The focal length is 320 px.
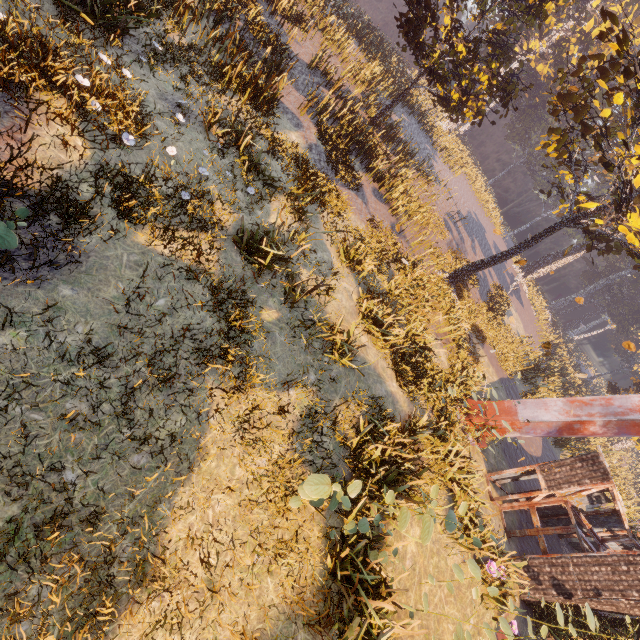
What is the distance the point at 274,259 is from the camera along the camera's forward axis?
865 centimetres

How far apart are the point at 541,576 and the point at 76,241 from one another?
15.7 meters

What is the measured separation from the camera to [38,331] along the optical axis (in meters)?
5.00

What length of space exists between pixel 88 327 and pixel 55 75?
540 cm

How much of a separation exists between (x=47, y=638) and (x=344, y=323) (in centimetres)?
835

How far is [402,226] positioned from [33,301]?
58.3ft

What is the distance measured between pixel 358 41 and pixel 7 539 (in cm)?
3896

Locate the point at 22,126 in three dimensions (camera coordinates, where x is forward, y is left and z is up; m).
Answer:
(5.92, 5.50, 3.58)

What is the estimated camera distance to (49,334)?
15.5 ft

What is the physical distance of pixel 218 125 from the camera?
9703 mm

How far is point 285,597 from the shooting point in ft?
16.6

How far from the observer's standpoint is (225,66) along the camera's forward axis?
12203 millimetres

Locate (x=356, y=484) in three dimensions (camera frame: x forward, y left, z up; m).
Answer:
(5.01, -0.57, -2.57)

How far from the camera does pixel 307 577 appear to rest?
5531 millimetres

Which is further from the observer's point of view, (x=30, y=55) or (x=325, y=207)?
(x=325, y=207)

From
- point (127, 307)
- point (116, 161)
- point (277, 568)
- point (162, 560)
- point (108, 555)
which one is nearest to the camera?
point (108, 555)

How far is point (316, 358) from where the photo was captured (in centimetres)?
868

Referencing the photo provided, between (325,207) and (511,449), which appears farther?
(511,449)

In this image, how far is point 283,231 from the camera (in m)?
9.55

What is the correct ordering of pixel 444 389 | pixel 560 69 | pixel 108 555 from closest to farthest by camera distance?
pixel 108 555 < pixel 444 389 < pixel 560 69

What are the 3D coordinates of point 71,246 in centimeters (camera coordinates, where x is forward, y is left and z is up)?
(573, 445, 132)

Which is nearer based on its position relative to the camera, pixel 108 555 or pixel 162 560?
pixel 108 555

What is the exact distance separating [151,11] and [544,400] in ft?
66.4
